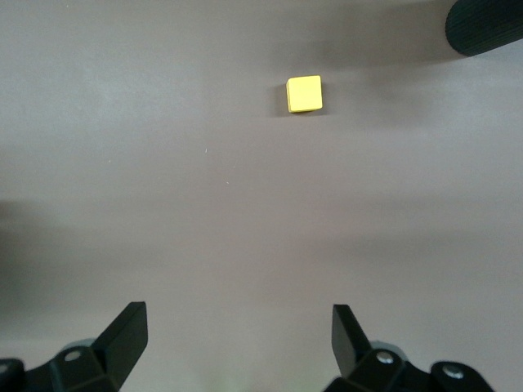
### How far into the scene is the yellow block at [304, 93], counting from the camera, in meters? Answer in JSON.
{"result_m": 0.483}

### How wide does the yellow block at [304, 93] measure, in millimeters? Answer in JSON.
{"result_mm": 55}

